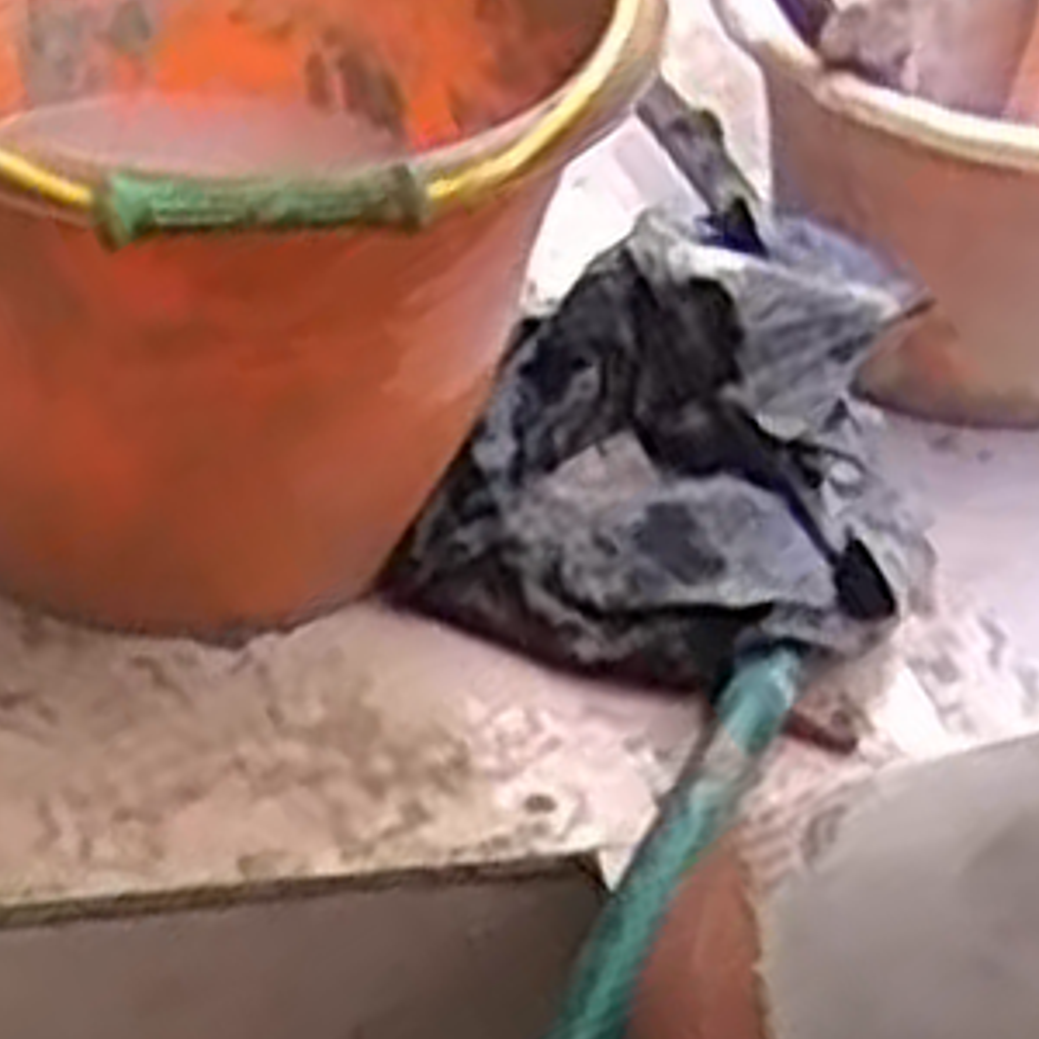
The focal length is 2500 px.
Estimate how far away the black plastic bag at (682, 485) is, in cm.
79.8
